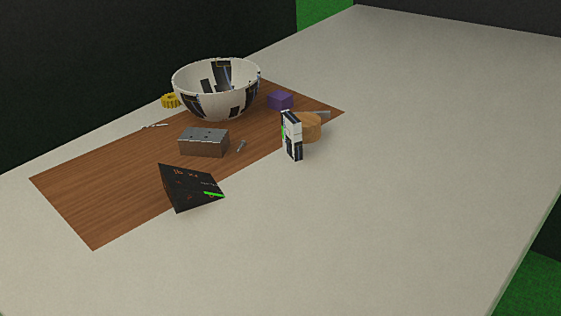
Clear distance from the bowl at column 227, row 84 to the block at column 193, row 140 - 4.7 cm
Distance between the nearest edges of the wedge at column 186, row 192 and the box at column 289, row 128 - 13.8 cm
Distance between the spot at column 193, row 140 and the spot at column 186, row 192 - 15.1 cm
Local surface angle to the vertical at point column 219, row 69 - 14 degrees
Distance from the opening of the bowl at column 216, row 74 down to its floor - 7.7 cm
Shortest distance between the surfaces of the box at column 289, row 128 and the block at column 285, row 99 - 12.6 cm
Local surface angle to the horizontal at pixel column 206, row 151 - 90 degrees
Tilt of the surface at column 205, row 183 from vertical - 58 degrees
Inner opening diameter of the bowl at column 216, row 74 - 16.7 cm
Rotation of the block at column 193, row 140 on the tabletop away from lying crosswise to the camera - 13 degrees
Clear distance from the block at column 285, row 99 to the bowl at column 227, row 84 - 2.0 cm
